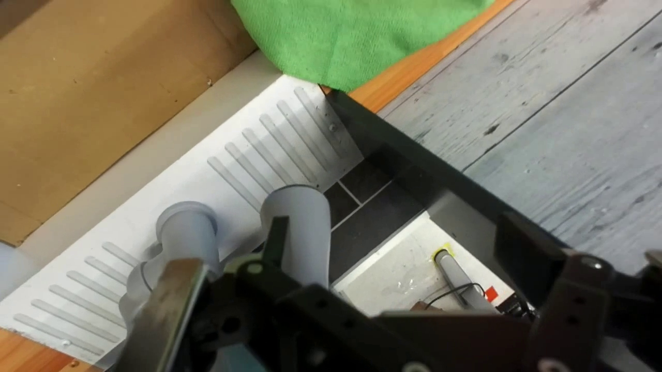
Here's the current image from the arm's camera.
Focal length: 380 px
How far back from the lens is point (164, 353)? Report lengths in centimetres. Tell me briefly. Looking through the camera, point (164, 353) is about 8.0 centimetres away.
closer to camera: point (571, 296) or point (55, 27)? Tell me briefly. Of point (571, 296) and point (55, 27), the lower depth value goes to point (571, 296).
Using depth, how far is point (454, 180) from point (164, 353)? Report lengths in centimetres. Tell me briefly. The Euclidean distance from point (454, 180) to point (164, 353) measures 17.0 centimetres.
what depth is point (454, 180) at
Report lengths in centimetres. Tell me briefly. In this image, the depth of point (454, 180) is roughly 21.0 centimetres.
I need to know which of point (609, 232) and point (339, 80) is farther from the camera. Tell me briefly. Comparing point (609, 232) with point (339, 80), the object at greater depth is point (339, 80).
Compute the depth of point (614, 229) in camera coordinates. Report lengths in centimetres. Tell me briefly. The distance from the camera to point (614, 229) is 19.5 centimetres.
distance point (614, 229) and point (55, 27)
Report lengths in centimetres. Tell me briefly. In the real scene, point (614, 229) and point (55, 27) are separated by 41.8 centimetres, point to point.
